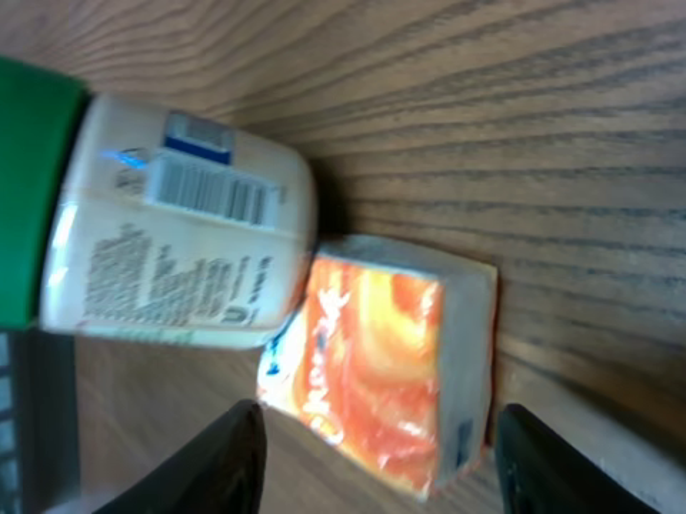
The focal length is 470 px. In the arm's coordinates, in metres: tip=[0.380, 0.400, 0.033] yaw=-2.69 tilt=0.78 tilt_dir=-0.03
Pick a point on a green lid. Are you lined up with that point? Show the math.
Green lid: pixel (6, 104)
Spot straight below the gripper: (412, 410)
Error right in the picture ≈ -0.064 m
Error up in the picture ≈ 0.065 m
Picture right, in the arm's axes = (cos(yaw), sin(yaw)) = (cos(-2.69), sin(-2.69)) = (-0.900, -0.436)
Picture up, in the arm's axes = (-sin(yaw), cos(yaw)) = (0.436, -0.900)
Move = error right · picture right + error up · picture up = -0.064 · (-0.900, -0.436) + 0.065 · (0.436, -0.900) = (0.086, -0.031) m
Target = tip + move = (0.380, 0.400) + (0.086, -0.031) = (0.466, 0.369) m
Distance to move = √(0.086² + (-0.031)²) = 0.091 m
Lined up (within 0.02 m)? 0.091 ≥ 0.02, so no
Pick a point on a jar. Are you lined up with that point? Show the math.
Jar: pixel (123, 213)
Spot straight below the gripper: (412, 410)
Error right in the picture ≈ -0.052 m
Error up in the picture ≈ 0.043 m
Picture right, in the arm's axes = (cos(yaw), sin(yaw)) = (cos(-2.69), sin(-2.69)) = (-0.900, -0.436)
Picture up, in the arm's axes = (-sin(yaw), cos(yaw)) = (0.436, -0.900)
Move = error right · picture right + error up · picture up = -0.052 · (-0.900, -0.436) + 0.043 · (0.436, -0.900) = (0.066, -0.016) m
Target = tip + move = (0.380, 0.400) + (0.066, -0.016) = (0.446, 0.384) m
Distance to move = √(0.066² + (-0.016)²) = 0.068 m
Lined up (within 0.02 m)? 0.068 ≥ 0.02, so no
